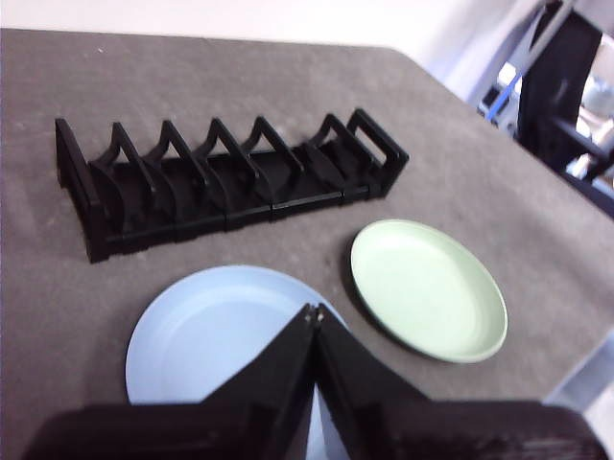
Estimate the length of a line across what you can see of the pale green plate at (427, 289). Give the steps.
Real size: about 20.2 cm
Edge pixels: (358, 236), (500, 346)
Apparent size = sqrt((500 - 358)^2 + (346 - 236)^2) = 180 px
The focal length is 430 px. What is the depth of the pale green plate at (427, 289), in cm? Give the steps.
Distance from the camera = focal length * real size / apparent size = 430 * 20.2 / 180 = 48.3 cm
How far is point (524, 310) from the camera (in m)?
0.574
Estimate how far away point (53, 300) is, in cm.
36.9
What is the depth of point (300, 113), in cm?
72.9
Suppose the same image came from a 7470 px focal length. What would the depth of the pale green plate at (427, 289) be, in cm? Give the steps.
Distance from the camera = focal length * real size / apparent size = 7470 * 20.2 / 180 = 838.3 cm
